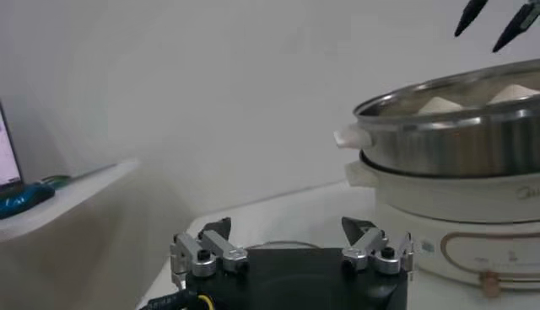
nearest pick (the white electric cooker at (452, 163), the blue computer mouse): The white electric cooker
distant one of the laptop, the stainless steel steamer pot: The laptop
